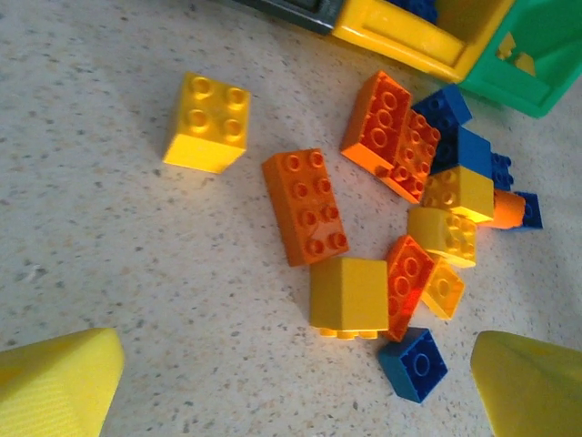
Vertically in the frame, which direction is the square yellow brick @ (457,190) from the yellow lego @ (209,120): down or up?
down
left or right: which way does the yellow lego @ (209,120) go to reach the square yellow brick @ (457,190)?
right
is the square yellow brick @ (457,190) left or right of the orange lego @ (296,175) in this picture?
right
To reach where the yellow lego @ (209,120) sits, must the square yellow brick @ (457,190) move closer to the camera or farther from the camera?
closer
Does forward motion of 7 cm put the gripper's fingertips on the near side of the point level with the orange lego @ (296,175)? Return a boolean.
true
